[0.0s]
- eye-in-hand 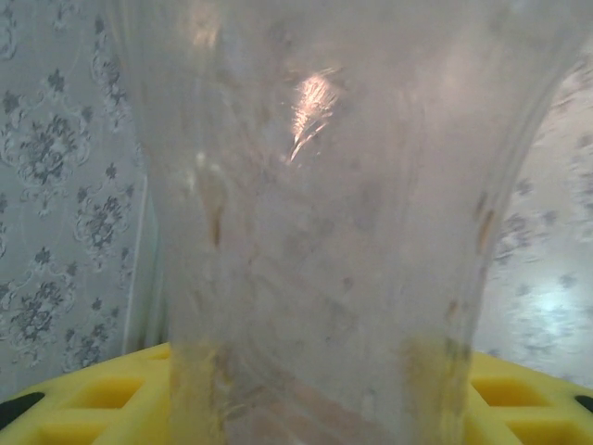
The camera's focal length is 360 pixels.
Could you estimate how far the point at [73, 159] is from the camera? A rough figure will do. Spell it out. Twenty-eight centimetres
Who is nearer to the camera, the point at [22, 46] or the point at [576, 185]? The point at [22, 46]
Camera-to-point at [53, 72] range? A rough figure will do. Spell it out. Twenty-four centimetres
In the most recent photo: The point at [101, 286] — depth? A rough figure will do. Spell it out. Thirty-four centimetres
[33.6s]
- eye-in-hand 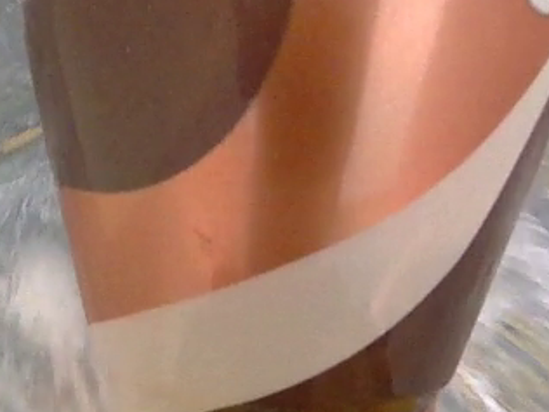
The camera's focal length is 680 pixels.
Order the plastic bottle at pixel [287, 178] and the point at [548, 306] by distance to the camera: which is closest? The plastic bottle at pixel [287, 178]
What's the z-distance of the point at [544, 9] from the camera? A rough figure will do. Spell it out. Five centimetres
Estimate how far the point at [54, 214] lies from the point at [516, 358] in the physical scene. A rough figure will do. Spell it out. Eleven centimetres
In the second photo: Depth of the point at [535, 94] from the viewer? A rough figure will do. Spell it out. Six centimetres
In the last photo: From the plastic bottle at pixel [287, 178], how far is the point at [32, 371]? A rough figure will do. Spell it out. Eleven centimetres
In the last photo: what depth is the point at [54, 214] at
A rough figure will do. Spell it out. Fifteen centimetres
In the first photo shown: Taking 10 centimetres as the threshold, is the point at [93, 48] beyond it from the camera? Yes
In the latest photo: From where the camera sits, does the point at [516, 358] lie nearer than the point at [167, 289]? No
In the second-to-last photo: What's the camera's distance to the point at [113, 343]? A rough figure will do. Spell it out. Thirty-eight centimetres
